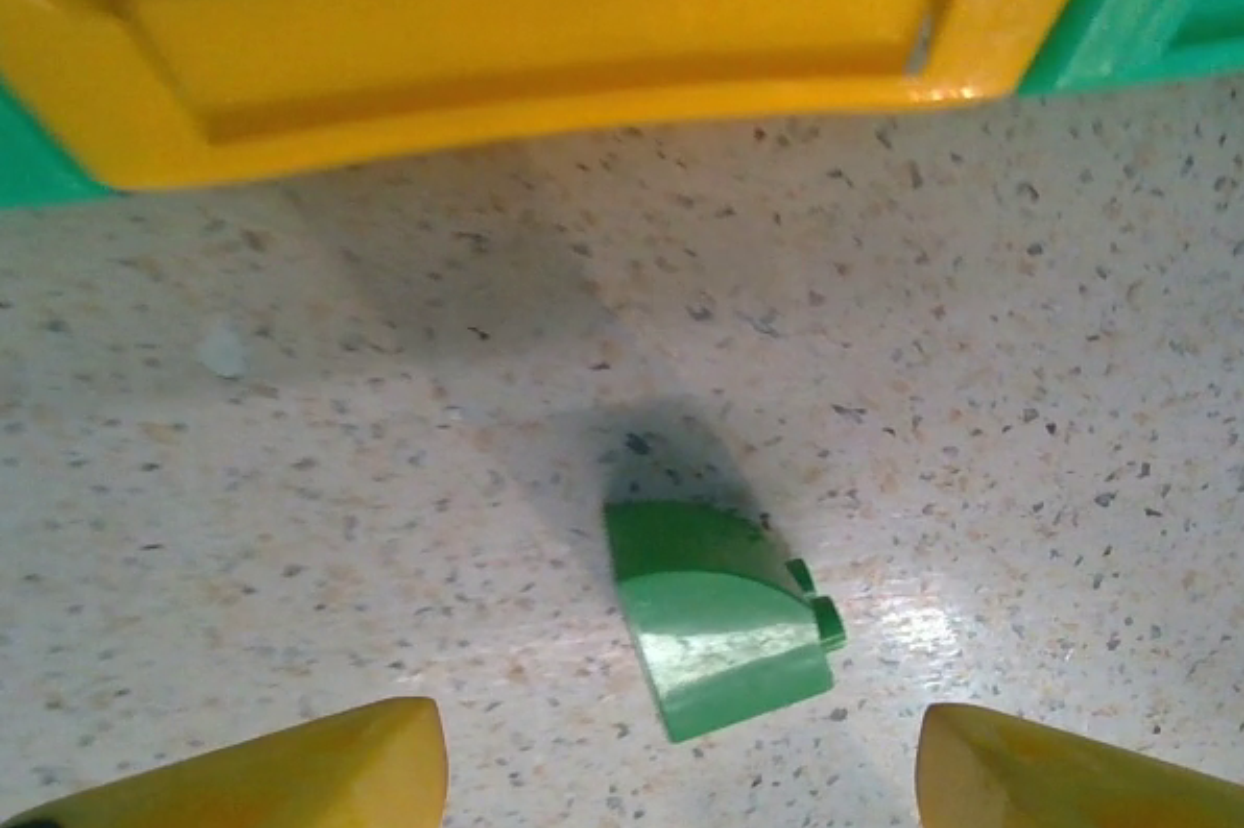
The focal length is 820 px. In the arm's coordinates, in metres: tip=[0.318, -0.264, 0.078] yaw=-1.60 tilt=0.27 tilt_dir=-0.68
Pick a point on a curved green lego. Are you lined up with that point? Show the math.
Curved green lego: at (721, 620)
Where the gripper would land: (643, 616)
Offset right in the picture ≈ 0.012 m
Offset up in the picture ≈ -0.002 m
Picture right, in the arm's axes = (cos(yaw), sin(yaw)) = (cos(-1.60), sin(-1.60)) = (-0.029, -1.000)
Picture up, in the arm's axes = (-sin(yaw), cos(yaw)) = (1.000, -0.029)
Move = offset right × picture right + offset up × picture up = 0.012 × (-0.029, -1.000) + (-0.002) × (1.000, -0.029) = (-0.002, -0.012) m
Target = tip + move = (0.318, -0.264) + (-0.002, -0.012) = (0.316, -0.276) m
Length of the move = √((-0.002)² + (-0.012)²) = 0.012 m
Lined up (within 0.02 m)? 0.012 < 0.02, so yes
